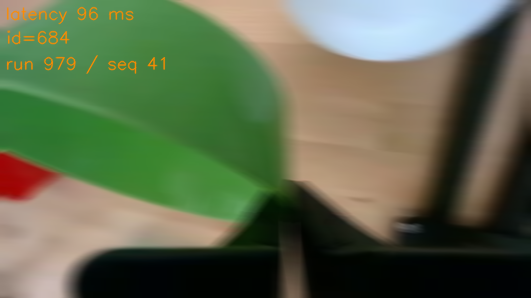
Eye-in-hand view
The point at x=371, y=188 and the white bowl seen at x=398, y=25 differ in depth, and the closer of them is the white bowl seen at x=398, y=25.
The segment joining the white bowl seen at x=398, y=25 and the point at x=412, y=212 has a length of 17.2 cm.
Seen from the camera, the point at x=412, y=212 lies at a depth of 26.2 cm.
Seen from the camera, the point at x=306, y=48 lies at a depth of 24.0 cm.
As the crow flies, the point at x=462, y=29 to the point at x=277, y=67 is 14.1 cm.
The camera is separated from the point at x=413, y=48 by 17.8 cm.
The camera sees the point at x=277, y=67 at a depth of 25.3 cm.
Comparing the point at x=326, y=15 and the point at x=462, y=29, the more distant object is the point at x=326, y=15.
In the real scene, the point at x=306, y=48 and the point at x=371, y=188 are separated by 14.8 cm, point to point.
